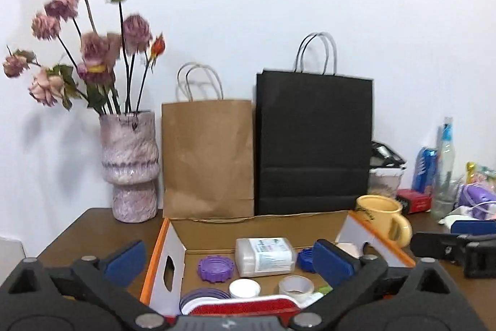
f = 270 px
- Keeping the purple lid @ (215, 268) where it is, which way must the tape roll @ (296, 285) be moved to reach it, right or left?
= left
- quick one: does the brown paper bag @ (208, 158) move right or left to get to the tape roll @ (296, 285)?
= right
- Would a person carrying the black bag @ (314, 144) over to the brown paper bag @ (208, 158) have to move it toward the right or the left side of the photo?
= left
- Please state how far the white jar @ (264, 256) has to travel left/right, up/down and forward/back, in directions relative to the camera, to get to the tape roll @ (296, 285). Report lengths in cm.
= right 3.9, down 3.0, back 4.3
- Assess: is the purple lid @ (215, 268) too wide for a finger spread of 4 cm? (yes/no)
= yes
